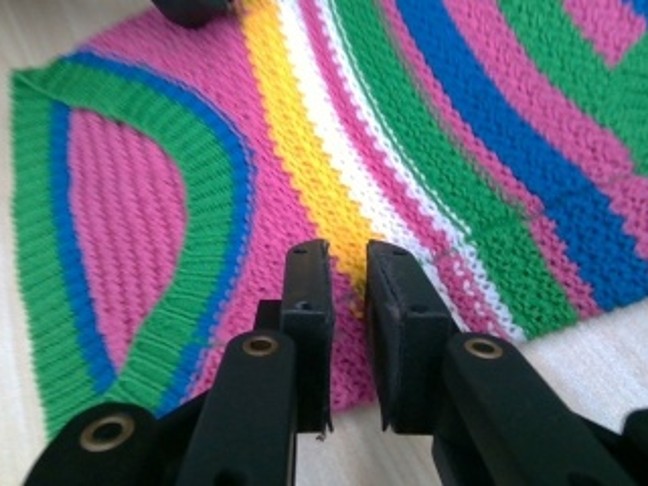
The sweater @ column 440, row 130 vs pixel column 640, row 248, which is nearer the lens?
pixel column 640, row 248

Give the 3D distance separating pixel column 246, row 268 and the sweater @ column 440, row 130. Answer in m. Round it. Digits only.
0.06

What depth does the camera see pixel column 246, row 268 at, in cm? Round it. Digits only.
11

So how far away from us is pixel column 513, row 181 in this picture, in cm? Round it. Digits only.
10

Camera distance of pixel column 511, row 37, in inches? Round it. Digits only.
5

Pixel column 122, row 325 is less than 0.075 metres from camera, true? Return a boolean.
false

